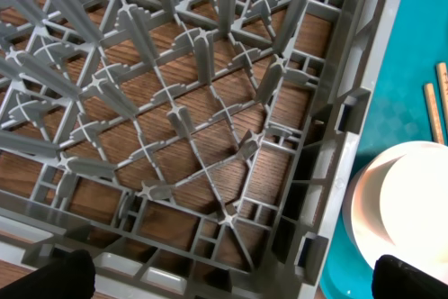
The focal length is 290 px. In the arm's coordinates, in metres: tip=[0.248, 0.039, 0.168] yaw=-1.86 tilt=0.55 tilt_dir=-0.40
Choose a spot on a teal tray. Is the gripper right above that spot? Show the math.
Teal tray: at (425, 44)
Where the gripper would land: (220, 218)
Offset right in the picture ≈ 0.203 m
Offset up in the picture ≈ 0.172 m
Picture right, in the arm's axes = (cos(yaw), sin(yaw)) = (cos(-1.86), sin(-1.86)) = (-0.285, -0.958)
Picture up, in the arm's axes = (-sin(yaw), cos(yaw)) = (0.958, -0.285)
Move = offset right × picture right + offset up × picture up = 0.203 × (-0.285, -0.958) + 0.172 × (0.958, -0.285) = (0.107, -0.243) m
Goal = tip + move = (0.248, 0.039) + (0.107, -0.243) = (0.355, -0.204) m
Length of the move = √(0.107² + (-0.243)²) = 0.266 m
Lined up (within 0.02 m)? 0.266 ≥ 0.02, so no
